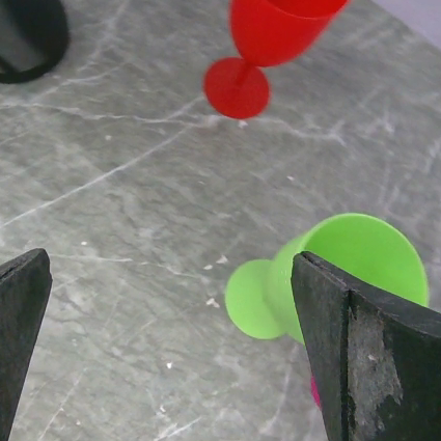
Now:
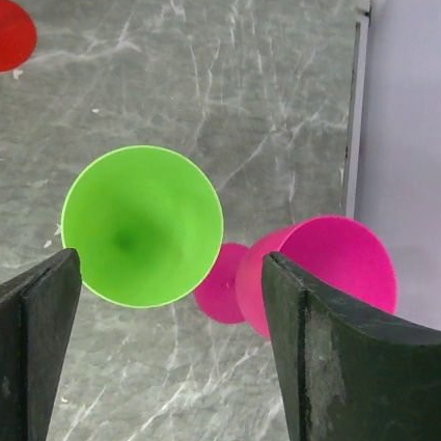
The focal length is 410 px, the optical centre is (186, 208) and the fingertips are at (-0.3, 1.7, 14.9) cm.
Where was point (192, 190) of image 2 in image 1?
[386, 267]
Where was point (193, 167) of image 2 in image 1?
[404, 243]
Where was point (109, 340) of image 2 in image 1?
[221, 377]
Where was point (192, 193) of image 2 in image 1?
[385, 270]
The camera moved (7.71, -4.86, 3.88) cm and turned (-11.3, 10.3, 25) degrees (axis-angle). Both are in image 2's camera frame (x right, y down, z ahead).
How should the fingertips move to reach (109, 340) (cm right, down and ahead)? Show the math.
Match in image 1: (221, 377)
Lens distortion: small
With the camera's turn undone = (221, 377) rotated by (11.3, -10.3, -25) degrees = (196, 276)
Parallax in x = 196 - 109 = 87 px
Pixels from centre = 196 - 186 = 10 px
Depth = (focal length · move right - pixels from centre · move ahead) / parallax = (410 · 7.71 - 10 · 3.88) / 87 = (3161.1 - 38.8) / 87 = 3122.3 / 87 = 35.9 cm
Right of the camera = (x - centre x) · depth / focal length = (109 - 186) · 35.9 / 410 = -6.7 cm
Down from the camera = (y - centre y) · depth / focal length = (340 - 208) · 35.9 / 410 = 11.6 cm
From the fingertips = (right, down, depth) - fingertips = (-6.7, 11.6, 35.9) - (-0.3, 1.7, 14.9) = (-6.4, 9.9, 21.0) cm
Between the fingers? no
